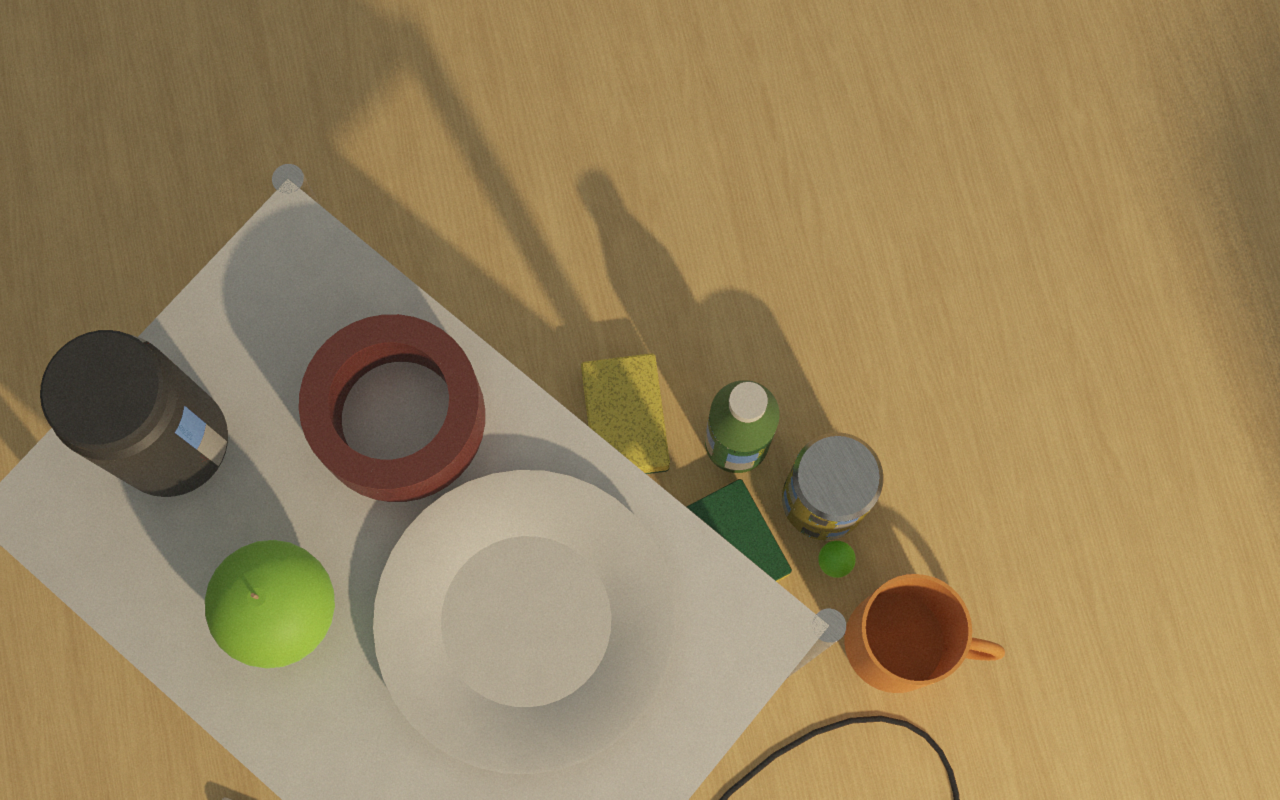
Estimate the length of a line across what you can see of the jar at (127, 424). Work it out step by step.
True span ≈ 7.2 cm
Endpoints: (102, 467), (167, 358)
Span in pixels = √((167 - 102)² + (467 - 358)²) = 127 px
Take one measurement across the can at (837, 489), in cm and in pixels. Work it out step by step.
True span ≈ 7.2 cm
Endpoints: (792, 466), (872, 507)
Span in pixels = √((872 - 792)² + (507 - 466)²) = 90 px
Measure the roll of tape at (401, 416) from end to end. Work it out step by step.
True span ≈ 12.0 cm
Endpoints: (333, 335), (454, 480)
Span in pixels = √((454 - 333)² + (480 - 335)²) = 189 px
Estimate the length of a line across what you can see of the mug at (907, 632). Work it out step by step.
True span ≈ 10.6 cm
Endpoints: (847, 654), (967, 611)
Span in pixels = √((967 - 847)² + (654 - 611)²) = 127 px
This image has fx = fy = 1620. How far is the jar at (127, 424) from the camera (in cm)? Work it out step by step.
Depth = focal length · true span / span in pixels = 1620 · 7.2 / 127 = 91.8 cm
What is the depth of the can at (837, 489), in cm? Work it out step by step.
Depth = focal length · true span / span in pixels = 1620 · 7.2 / 90 = 129.6 cm
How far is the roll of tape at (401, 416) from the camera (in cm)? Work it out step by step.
Depth = focal length · true span / span in pixels = 1620 · 12.0 / 189 = 102.9 cm
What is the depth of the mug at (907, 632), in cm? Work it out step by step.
Depth = focal length · true span / span in pixels = 1620 · 10.6 / 127 = 135.2 cm
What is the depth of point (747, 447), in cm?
131.8
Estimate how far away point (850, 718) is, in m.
1.37
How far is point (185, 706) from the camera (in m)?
1.02
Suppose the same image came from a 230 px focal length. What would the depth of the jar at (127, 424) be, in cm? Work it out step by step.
Depth = focal length · true span / span in pixels = 230 · 7.2 / 127 = 13.0 cm
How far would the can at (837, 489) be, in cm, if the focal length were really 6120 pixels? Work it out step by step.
Depth = focal length · true span / span in pixels = 6120 · 7.2 / 90 = 489.6 cm
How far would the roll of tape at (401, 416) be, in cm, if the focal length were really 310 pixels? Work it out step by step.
Depth = focal length · true span / span in pixels = 310 · 12.0 / 189 = 19.7 cm
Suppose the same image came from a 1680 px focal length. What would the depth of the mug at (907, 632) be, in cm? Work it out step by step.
Depth = focal length · true span / span in pixels = 1680 · 10.6 / 127 = 140.2 cm
